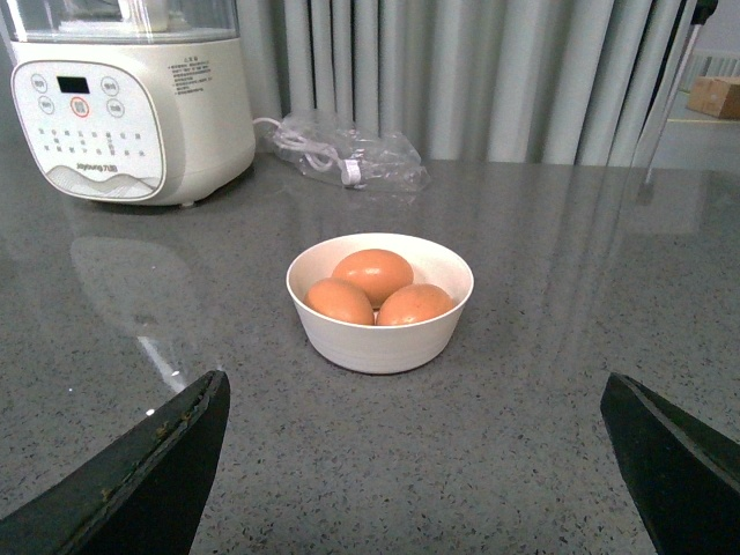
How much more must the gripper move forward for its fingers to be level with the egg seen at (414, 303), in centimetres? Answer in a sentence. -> The gripper's remaining advance to be level with the egg seen at (414, 303) is 15.2 centimetres.
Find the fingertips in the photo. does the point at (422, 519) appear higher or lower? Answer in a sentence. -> In the photo, the point at (422, 519) appears lower than the fingertips.
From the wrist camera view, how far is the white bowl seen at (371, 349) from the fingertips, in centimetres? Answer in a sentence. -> Right now, the white bowl seen at (371, 349) is 16.1 centimetres from the gripper tips.
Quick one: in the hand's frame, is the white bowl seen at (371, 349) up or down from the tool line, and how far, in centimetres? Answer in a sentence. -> In the gripper's own frame, the vertical correction needed to align with the white bowl seen at (371, 349) is 9.3 centimetres down.
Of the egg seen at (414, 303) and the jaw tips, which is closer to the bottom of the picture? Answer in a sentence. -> The jaw tips are closer to the bottom edge than the egg seen at (414, 303).
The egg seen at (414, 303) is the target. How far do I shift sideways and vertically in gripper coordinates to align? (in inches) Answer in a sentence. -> In the tool frame, pointing the fingers straight at the egg seen at (414, 303) calls for a shift of 0.7 inches right and 3.0 inches down.
